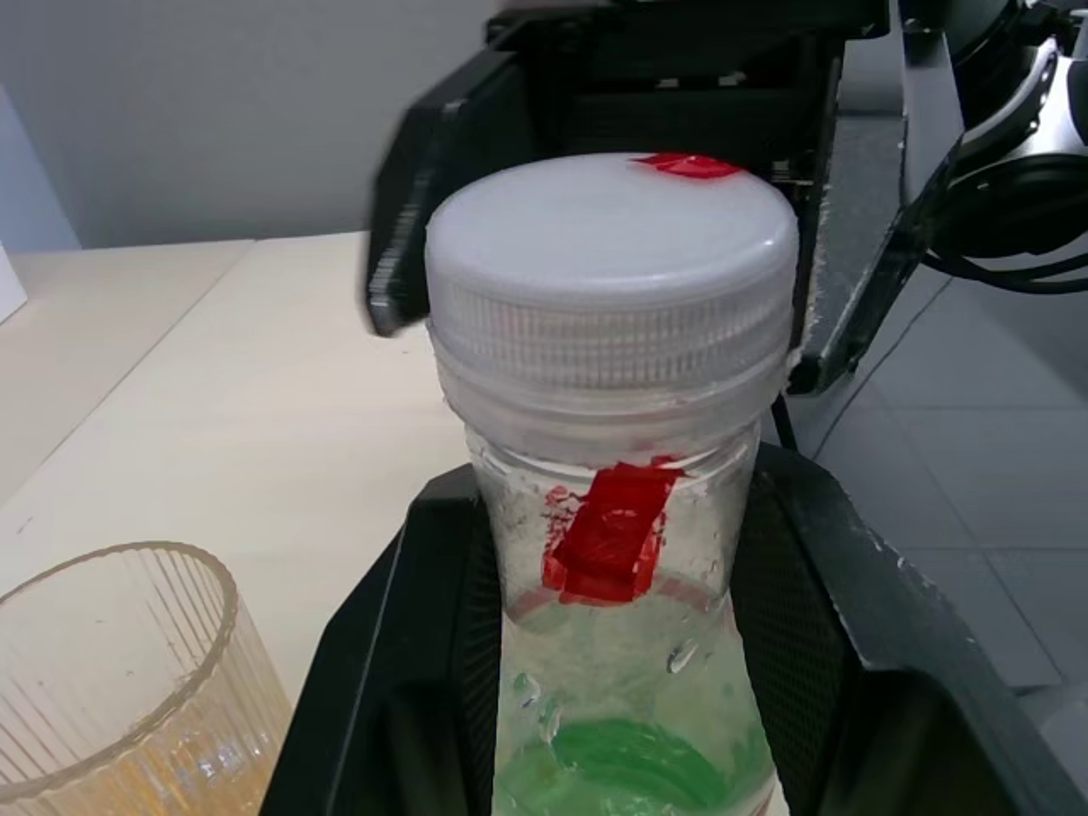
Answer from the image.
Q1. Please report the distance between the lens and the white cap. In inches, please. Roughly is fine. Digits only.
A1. 2

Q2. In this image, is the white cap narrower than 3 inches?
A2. yes

